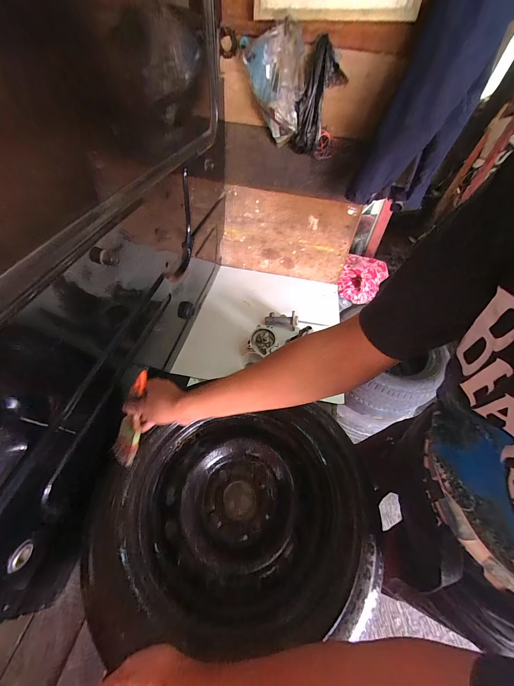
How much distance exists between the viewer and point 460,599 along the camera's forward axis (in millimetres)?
371

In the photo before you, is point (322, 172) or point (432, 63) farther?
point (322, 172)

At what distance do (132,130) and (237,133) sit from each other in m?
0.463

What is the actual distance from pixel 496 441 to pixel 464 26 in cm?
81.0

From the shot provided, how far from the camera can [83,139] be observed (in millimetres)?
1041

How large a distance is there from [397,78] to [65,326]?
117.5cm

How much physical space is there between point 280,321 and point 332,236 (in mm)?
411

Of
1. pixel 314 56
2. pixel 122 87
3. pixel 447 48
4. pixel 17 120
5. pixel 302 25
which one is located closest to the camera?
pixel 447 48

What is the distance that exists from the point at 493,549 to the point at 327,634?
0.289 metres

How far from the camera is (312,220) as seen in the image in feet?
3.363

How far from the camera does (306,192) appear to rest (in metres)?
0.959

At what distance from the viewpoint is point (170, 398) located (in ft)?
1.421

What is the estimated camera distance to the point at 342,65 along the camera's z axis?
0.705 metres

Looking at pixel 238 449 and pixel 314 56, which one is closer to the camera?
pixel 238 449

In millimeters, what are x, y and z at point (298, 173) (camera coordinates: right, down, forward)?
(144, -584, 908)

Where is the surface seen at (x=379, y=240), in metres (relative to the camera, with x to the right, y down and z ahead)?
(1.079, -0.906, 2.319)

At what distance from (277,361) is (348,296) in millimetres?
1679

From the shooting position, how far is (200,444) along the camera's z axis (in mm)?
616

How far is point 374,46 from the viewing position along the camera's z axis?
2.137 ft

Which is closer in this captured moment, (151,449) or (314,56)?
(151,449)

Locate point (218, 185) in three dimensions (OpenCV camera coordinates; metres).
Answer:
(-0.143, -0.582, 0.971)

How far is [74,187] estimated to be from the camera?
1272mm

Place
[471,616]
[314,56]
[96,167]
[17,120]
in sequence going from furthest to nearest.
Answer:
[96,167]
[17,120]
[314,56]
[471,616]
